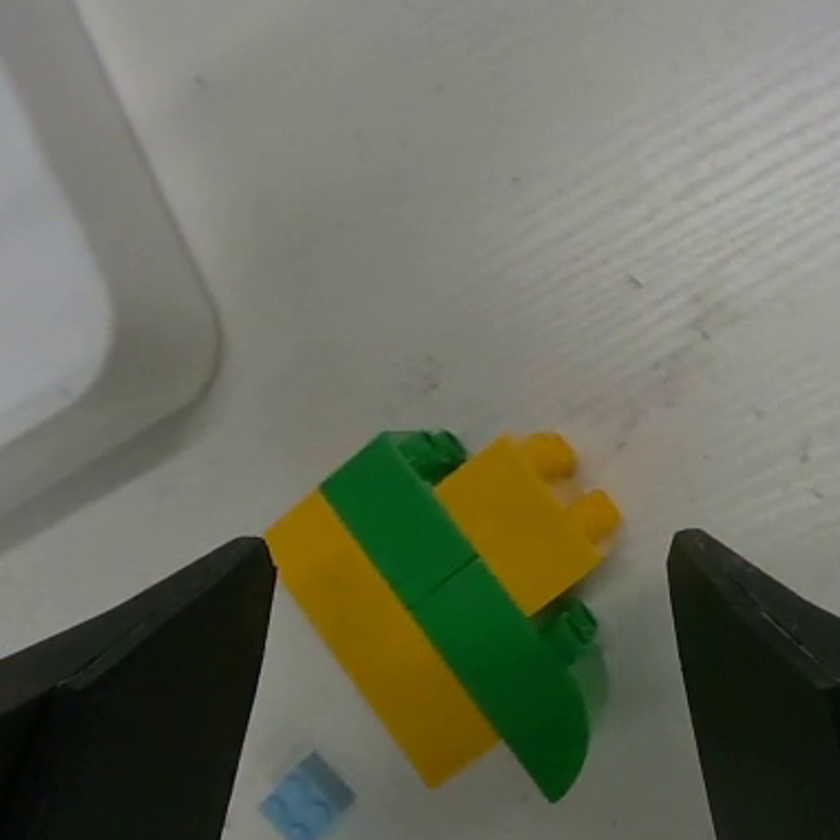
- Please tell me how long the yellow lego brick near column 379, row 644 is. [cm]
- 6.2cm
